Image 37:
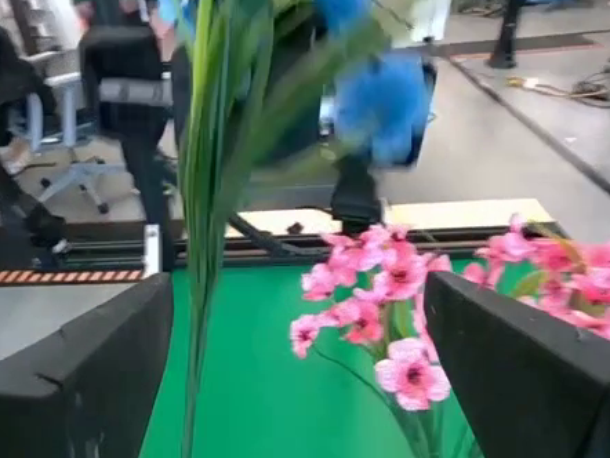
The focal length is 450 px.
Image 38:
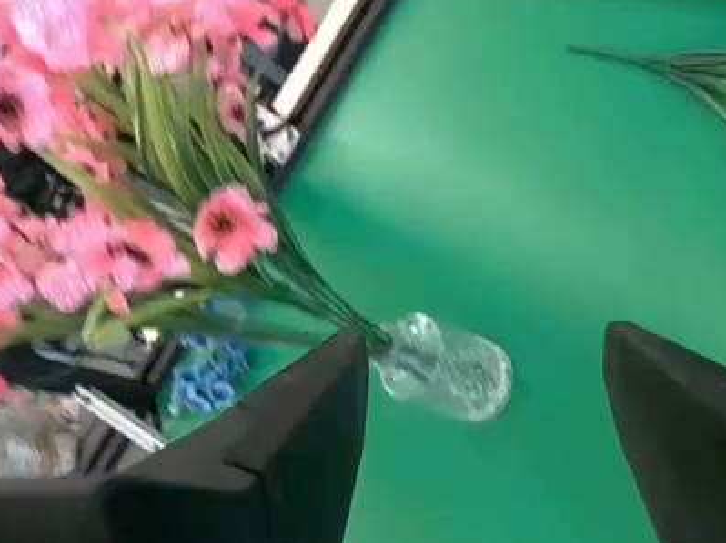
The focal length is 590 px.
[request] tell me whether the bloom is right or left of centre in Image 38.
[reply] left
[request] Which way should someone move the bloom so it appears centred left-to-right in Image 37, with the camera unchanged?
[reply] left
